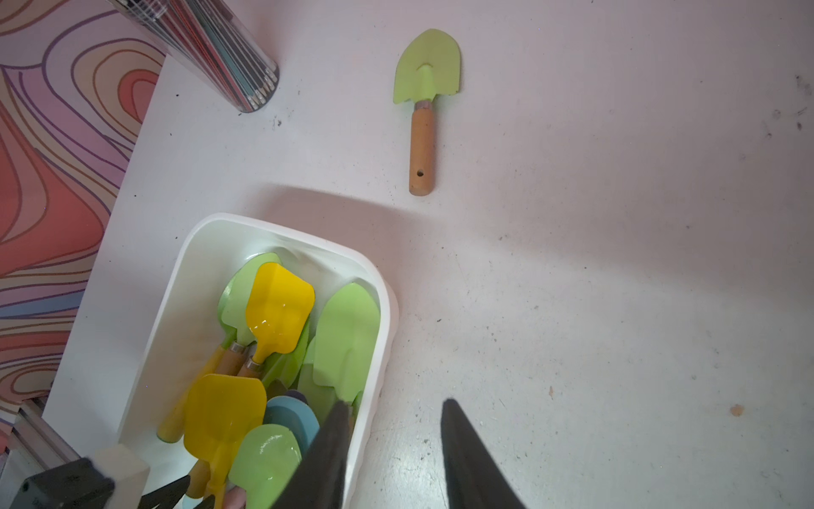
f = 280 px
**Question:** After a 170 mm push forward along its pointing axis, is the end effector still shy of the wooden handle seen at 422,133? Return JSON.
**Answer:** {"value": true}

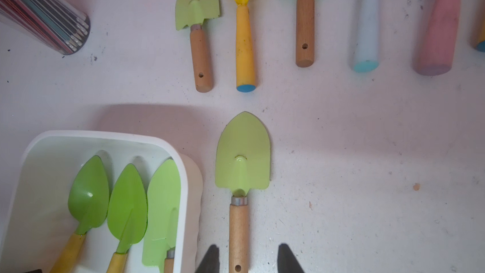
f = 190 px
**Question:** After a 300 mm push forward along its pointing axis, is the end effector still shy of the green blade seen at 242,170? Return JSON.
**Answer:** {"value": false}

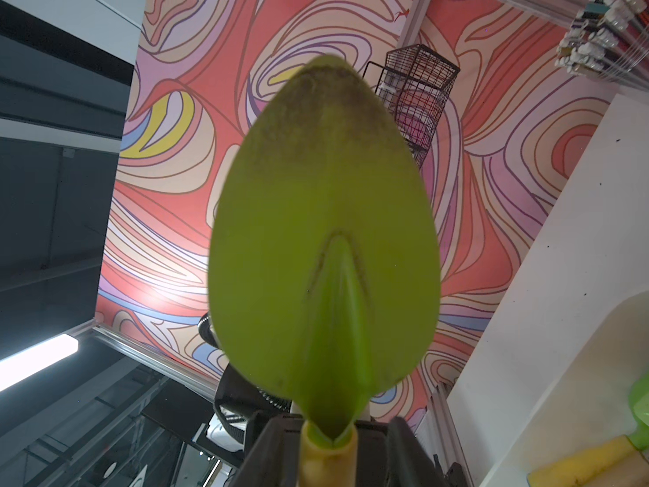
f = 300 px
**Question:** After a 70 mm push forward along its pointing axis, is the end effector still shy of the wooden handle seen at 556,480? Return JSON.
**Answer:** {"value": true}

